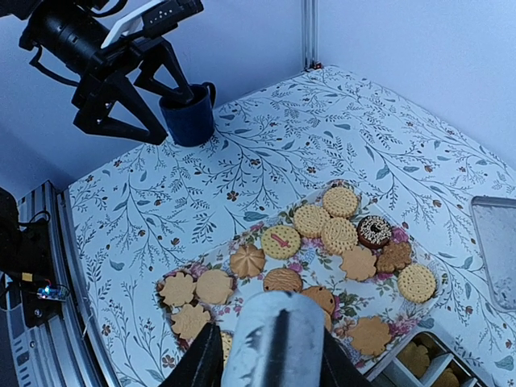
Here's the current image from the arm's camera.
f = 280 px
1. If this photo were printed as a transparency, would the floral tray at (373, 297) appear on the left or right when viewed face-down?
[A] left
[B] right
A
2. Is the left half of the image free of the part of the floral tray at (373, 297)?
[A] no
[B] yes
B
